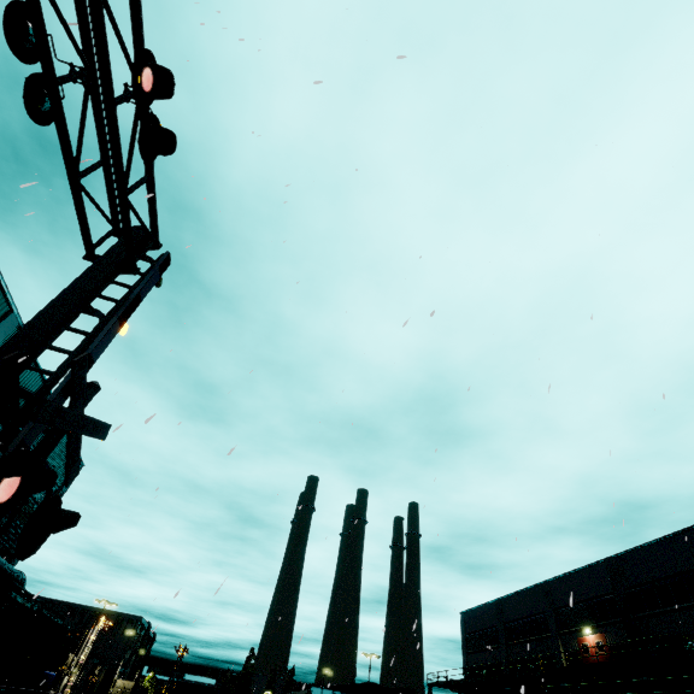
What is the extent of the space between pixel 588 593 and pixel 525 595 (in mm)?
8247

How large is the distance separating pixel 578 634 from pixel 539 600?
5.16 m

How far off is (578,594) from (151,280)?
4073 centimetres

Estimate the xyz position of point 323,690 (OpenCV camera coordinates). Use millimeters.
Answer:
(-4269, 63758, 69395)

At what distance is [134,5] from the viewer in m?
5.51

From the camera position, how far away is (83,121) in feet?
20.7

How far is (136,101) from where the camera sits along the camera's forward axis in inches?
239

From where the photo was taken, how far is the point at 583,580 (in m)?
31.7

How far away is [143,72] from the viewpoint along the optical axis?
214 inches

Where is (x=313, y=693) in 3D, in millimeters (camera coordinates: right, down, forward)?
(-5891, 62514, 67590)

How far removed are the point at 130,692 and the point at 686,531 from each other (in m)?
77.4

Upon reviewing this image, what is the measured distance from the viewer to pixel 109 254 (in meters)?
7.41

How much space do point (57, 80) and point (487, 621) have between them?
176ft

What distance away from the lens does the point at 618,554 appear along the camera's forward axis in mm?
29286

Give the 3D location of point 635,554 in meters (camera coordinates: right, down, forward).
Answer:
(21.74, 15.72, 28.11)

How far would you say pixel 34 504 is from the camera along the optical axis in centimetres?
2615

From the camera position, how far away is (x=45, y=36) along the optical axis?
515 centimetres
